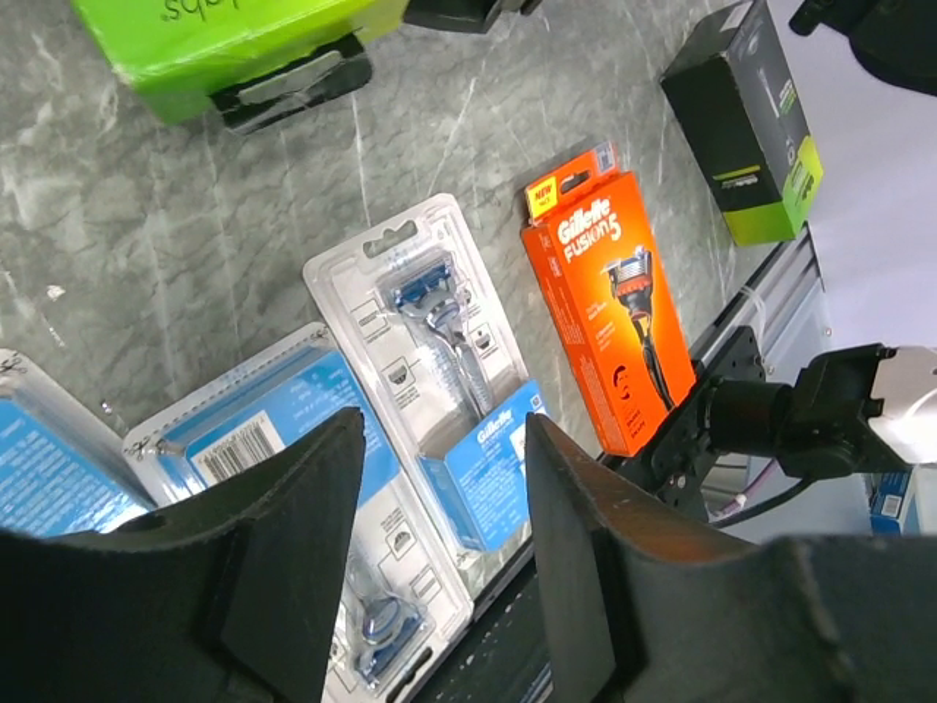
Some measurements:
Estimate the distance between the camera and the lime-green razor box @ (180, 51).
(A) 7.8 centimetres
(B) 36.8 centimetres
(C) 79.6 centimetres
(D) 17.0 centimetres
D
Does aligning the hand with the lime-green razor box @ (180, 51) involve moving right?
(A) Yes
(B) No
B
